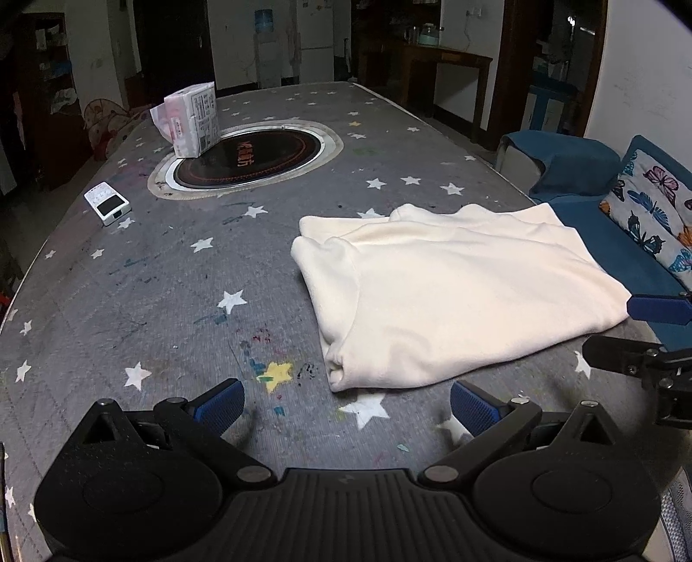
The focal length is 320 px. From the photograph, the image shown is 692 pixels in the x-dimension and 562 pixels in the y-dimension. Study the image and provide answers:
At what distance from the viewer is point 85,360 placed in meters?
0.20

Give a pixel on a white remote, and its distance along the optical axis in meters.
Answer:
[107, 203], 0.346 meters

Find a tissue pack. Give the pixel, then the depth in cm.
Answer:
(195, 119), 41.8 cm

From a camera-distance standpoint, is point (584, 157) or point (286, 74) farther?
point (286, 74)

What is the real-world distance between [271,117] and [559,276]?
24.43 inches

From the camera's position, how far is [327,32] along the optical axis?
10.388 ft

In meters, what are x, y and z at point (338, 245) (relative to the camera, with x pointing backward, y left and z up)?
(-0.244, 0.007, 0.045)

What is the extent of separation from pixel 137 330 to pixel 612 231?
1.39 m

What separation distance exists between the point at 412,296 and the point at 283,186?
240 mm

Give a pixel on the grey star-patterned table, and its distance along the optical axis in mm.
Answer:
(152, 294), 246 mm

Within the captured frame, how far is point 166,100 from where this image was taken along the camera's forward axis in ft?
1.26

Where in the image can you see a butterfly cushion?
(653, 216)

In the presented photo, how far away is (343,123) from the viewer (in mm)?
537

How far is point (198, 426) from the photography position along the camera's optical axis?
8.0 centimetres

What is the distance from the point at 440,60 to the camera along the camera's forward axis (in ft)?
5.54

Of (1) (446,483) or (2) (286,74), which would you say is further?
(2) (286,74)

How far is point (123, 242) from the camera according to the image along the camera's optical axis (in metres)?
0.30

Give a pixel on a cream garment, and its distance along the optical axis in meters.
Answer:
[454,294], 0.209 meters

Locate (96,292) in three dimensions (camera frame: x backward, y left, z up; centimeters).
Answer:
(-24.9, 25.2, 1.2)

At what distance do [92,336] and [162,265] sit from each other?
0.320ft

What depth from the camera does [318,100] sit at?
0.68 meters

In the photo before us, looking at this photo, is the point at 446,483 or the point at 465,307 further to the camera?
the point at 465,307

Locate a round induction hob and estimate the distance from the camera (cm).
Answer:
(251, 158), 44.1 cm
